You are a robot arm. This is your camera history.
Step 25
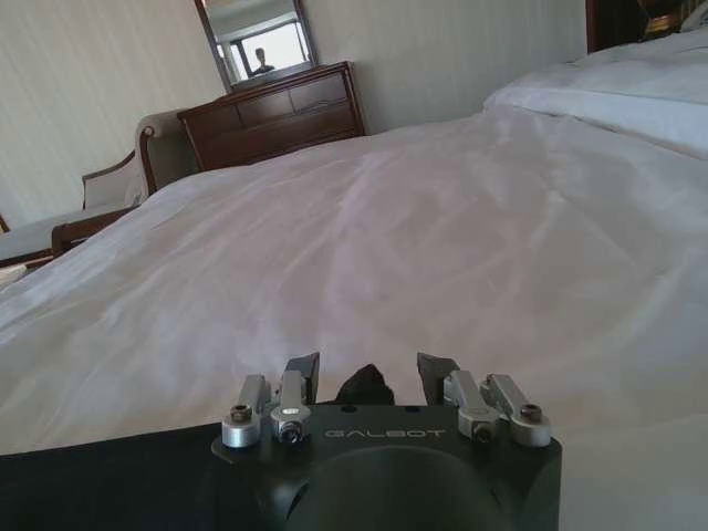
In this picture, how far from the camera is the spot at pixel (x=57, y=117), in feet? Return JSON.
{"estimate_ft": 11}
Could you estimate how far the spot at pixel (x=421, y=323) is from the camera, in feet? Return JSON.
{"estimate_ft": 1}
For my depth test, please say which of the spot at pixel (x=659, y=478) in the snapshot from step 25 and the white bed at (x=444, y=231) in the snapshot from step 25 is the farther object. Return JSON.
{"estimate": "white bed at (x=444, y=231) in the snapshot from step 25"}
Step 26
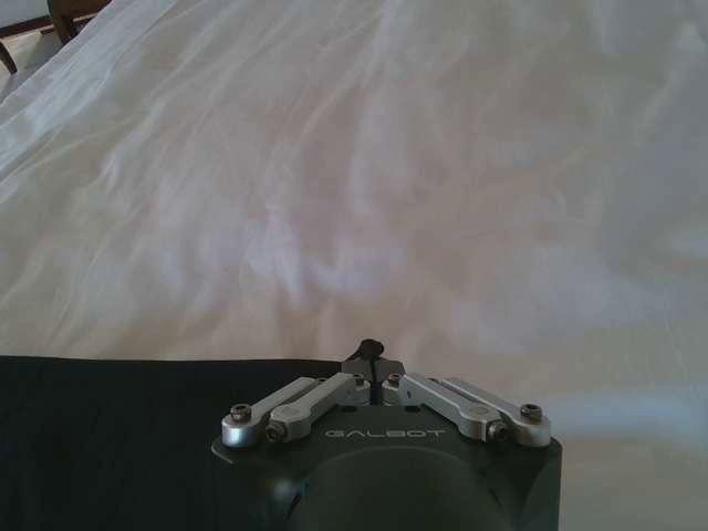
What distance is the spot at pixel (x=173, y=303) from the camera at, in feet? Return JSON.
{"estimate_ft": 1}
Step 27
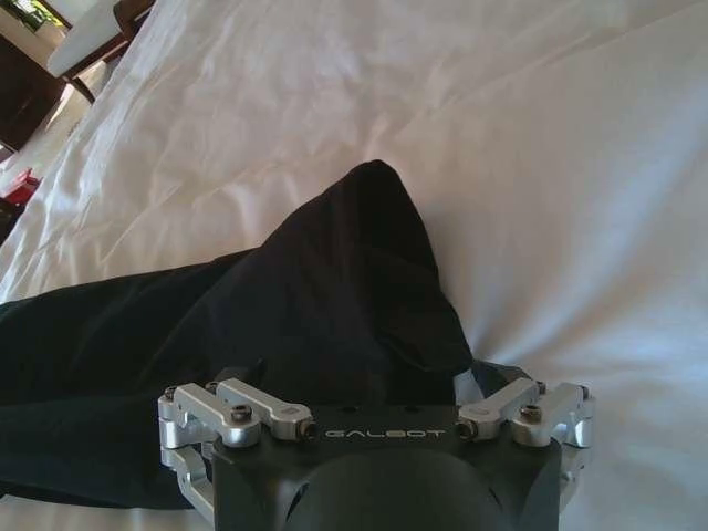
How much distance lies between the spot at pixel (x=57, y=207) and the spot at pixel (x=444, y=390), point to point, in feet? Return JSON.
{"estimate_ft": 2}
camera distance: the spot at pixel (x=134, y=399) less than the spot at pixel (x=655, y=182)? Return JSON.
{"estimate": false}
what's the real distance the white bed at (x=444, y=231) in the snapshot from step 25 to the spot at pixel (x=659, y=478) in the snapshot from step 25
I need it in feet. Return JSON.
{"estimate_ft": 1}
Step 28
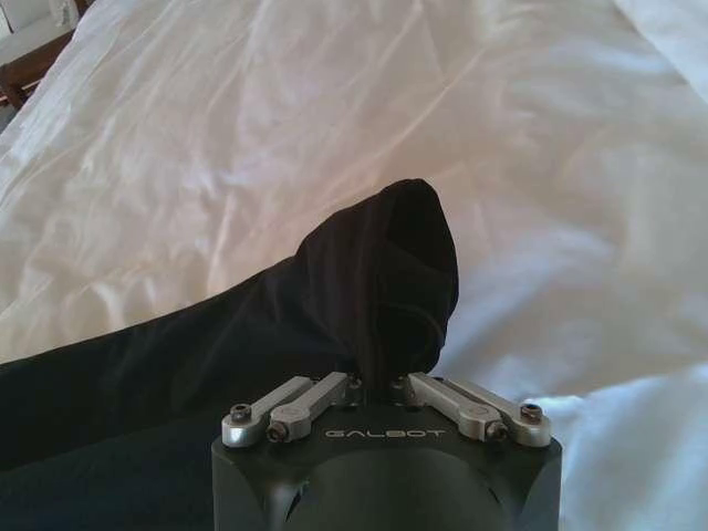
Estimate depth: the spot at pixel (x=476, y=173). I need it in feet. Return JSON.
{"estimate_ft": 1}
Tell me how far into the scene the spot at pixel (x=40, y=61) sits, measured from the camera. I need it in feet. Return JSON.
{"estimate_ft": 5}
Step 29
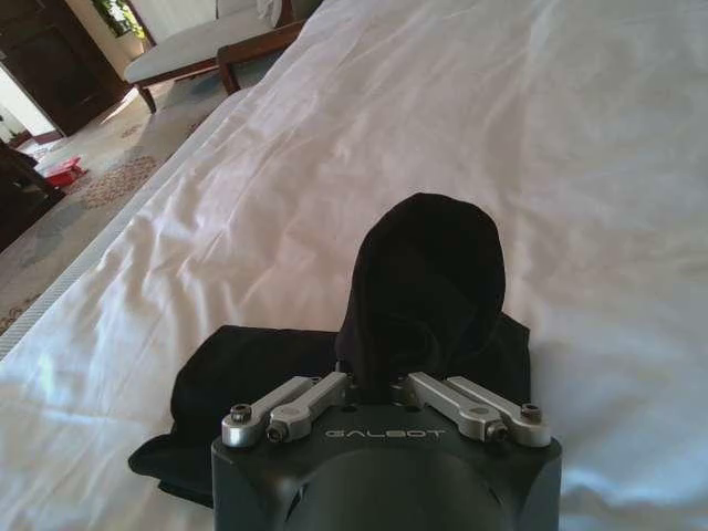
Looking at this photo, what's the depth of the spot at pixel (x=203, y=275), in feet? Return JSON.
{"estimate_ft": 2}
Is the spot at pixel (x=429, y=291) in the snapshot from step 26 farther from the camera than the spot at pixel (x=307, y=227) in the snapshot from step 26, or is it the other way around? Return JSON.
{"estimate": "spot at pixel (x=307, y=227) in the snapshot from step 26"}
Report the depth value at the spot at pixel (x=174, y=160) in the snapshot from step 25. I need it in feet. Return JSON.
{"estimate_ft": 10}
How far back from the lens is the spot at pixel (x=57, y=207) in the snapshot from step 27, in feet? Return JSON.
{"estimate_ft": 2}
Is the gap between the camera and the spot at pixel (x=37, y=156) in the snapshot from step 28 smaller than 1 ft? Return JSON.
{"estimate": false}
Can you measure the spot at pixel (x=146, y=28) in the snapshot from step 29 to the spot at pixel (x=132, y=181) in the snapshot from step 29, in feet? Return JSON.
{"estimate_ft": 7}
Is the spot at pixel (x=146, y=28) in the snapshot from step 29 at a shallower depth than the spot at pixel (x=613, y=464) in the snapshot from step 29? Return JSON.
{"estimate": false}
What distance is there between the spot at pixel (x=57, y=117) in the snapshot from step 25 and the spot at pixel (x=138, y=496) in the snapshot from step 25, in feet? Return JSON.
{"estimate_ft": 13}
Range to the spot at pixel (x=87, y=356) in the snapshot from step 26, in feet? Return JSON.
{"estimate_ft": 1}
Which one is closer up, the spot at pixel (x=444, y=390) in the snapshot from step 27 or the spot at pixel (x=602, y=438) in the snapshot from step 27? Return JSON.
{"estimate": "spot at pixel (x=602, y=438) in the snapshot from step 27"}
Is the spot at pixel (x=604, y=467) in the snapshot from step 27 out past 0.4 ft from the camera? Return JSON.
{"estimate": true}
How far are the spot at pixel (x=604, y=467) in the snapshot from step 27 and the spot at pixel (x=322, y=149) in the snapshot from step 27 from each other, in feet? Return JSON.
{"estimate_ft": 1}
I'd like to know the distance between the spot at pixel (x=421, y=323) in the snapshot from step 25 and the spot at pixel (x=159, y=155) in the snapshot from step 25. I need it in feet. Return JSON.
{"estimate_ft": 9}
